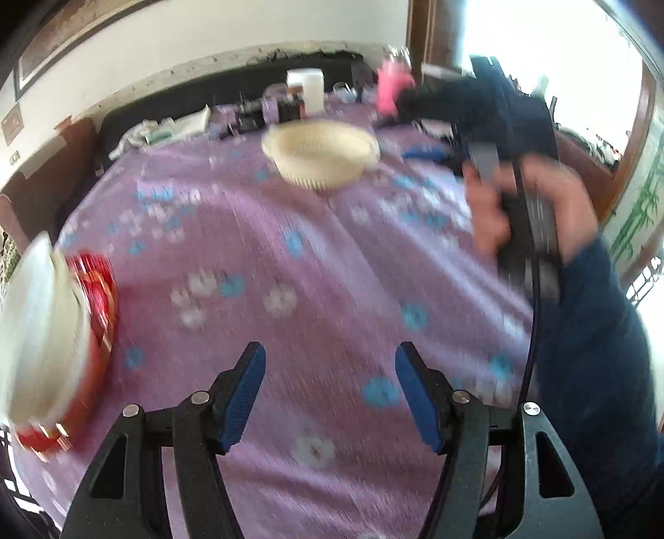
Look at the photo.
In camera coordinates, the point at (460, 167) has a depth of 0.22 m.
From where the picture was taken, the point at (476, 142) is about 0.15 m away.
The estimated depth of the point at (210, 322) from the camera is 0.18 m.
The camera is separated from the point at (262, 405) by 0.14 m.
The distance between the camera and the point at (293, 324) comes out to 0.18 m.
Behind the point at (265, 332), at a greater camera distance, sits the point at (153, 248), by 0.05 m.
